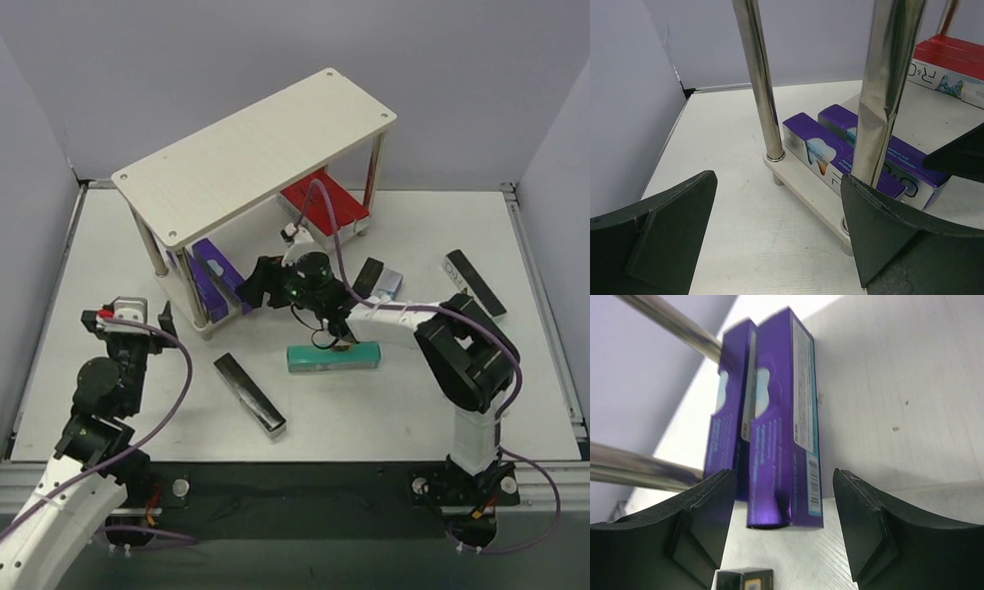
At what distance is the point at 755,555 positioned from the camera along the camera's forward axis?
0.285m

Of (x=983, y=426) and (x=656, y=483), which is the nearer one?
(x=983, y=426)

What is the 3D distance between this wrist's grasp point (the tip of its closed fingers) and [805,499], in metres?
0.029

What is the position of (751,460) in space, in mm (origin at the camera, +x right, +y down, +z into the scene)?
(-25, 14, 176)

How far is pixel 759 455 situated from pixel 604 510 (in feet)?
1.986

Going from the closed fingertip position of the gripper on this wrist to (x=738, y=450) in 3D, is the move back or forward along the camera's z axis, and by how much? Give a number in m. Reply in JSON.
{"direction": "forward", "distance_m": 0.044}

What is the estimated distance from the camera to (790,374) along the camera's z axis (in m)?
0.181

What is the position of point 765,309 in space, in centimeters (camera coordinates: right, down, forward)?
(-3.6, -23.3, 42.5)

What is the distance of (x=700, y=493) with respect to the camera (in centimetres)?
10.1

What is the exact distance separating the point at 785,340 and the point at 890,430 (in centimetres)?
10.6

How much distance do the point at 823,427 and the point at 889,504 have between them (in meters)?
0.119

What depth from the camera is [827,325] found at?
234mm

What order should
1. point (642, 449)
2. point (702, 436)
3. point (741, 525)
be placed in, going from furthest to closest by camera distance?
point (642, 449) > point (702, 436) > point (741, 525)

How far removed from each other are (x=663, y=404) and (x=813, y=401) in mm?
468

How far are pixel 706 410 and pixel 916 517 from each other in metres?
0.418

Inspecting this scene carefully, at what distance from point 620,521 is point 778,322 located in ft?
0.612

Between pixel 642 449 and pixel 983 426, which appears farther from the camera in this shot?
pixel 642 449

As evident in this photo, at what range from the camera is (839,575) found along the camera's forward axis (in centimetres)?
22.2

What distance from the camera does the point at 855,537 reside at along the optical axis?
0.359ft

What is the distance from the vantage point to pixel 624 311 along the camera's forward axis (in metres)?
0.440

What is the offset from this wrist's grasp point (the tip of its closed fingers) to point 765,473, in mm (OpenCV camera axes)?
(-11, 3, 15)

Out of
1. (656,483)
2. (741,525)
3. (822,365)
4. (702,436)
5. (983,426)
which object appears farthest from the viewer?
(702,436)

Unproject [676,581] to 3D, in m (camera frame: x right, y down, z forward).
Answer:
(-0.034, 0.044, 0.075)

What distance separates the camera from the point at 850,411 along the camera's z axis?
19.2 centimetres

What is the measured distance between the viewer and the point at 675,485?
203 mm

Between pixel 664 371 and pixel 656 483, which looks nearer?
pixel 656 483

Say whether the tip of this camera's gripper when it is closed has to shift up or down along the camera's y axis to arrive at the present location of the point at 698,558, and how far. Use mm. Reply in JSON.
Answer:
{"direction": "down", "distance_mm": 26}
